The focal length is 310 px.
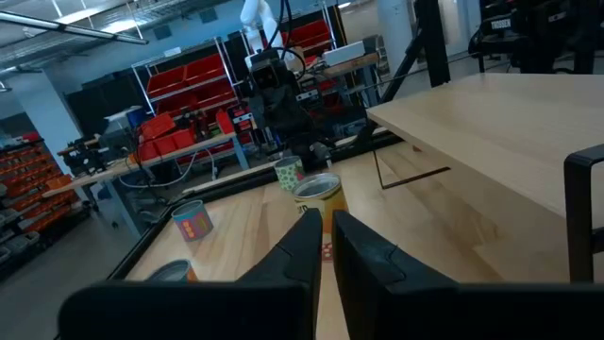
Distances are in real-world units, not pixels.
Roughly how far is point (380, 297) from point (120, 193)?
11.442ft

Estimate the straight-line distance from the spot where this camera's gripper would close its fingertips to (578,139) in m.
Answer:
0.21

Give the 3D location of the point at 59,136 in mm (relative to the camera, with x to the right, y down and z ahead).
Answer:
(-3487, -520, 4317)

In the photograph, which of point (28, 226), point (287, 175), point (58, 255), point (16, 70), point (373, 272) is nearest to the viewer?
point (373, 272)

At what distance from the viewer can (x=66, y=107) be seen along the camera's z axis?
429.5cm

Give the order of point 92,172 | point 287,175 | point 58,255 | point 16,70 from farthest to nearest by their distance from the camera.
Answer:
point 16,70 → point 58,255 → point 92,172 → point 287,175

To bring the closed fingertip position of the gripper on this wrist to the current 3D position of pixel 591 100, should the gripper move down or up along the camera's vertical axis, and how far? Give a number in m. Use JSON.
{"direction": "up", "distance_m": 0.082}

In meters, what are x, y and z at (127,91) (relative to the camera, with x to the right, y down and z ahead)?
(-2.449, -1.136, 4.215)

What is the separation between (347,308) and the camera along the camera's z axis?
8.8 centimetres

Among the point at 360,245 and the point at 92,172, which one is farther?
the point at 92,172

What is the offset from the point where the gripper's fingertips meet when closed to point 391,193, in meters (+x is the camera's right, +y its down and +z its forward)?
(0.142, 0.016, 0.425)

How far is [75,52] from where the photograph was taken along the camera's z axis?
4.21m

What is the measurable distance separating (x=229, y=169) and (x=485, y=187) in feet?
13.54

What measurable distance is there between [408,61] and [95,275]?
3.04 meters

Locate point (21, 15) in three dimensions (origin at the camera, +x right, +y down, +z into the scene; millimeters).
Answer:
(-3345, -1860, 3592)

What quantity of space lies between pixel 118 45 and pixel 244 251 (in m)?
4.95

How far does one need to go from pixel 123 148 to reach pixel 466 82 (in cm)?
293.4

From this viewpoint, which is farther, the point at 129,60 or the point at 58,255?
the point at 129,60

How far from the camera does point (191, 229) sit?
59.7 centimetres

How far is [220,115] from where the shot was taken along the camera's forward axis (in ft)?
8.08

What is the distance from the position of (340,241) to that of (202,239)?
1.836 feet

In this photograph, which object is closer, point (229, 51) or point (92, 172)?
point (92, 172)

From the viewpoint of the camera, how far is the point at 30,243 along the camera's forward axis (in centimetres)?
366.9

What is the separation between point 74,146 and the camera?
2.73 meters

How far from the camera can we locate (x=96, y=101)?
13.807 ft

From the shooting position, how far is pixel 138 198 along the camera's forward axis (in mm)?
3578

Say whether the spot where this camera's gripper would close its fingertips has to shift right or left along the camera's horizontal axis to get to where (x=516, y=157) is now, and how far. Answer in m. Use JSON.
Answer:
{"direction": "right", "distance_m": 0.139}
